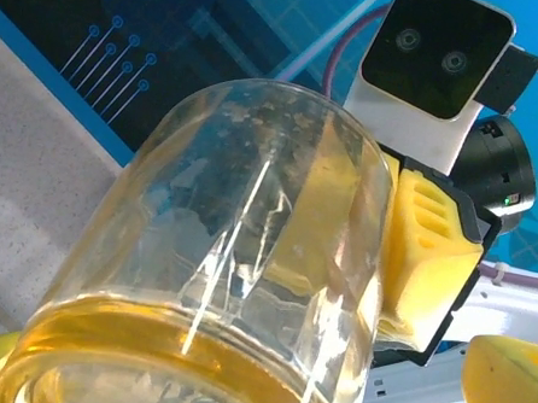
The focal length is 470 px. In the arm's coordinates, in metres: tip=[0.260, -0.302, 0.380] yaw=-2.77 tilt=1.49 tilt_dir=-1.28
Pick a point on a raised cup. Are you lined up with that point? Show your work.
Raised cup: pixel (211, 260)
Where the gripper would land if lowered straight down: below the image
Error right in the image ≈ -0.025 m
Error up in the image ≈ -0.002 m
Image right, in the arm's axes = (cos(yaw), sin(yaw)) = (cos(-2.77), sin(-2.77)) = (-0.932, -0.363)
Image up, in the arm's axes = (-sin(yaw), cos(yaw)) = (0.363, -0.932)
Move = error right × image right + error up × image up = -0.025 × (-0.932, -0.363) + (-0.002) × (0.363, -0.932) = (0.023, 0.011) m
Goal = tip + move = (0.260, -0.302) + (0.023, 0.011) = (0.283, -0.291) m
Length of the move = √(0.023² + 0.011²) = 0.025 m
Lined up (within 0.02 m)? 0.025 ≥ 0.02, so no
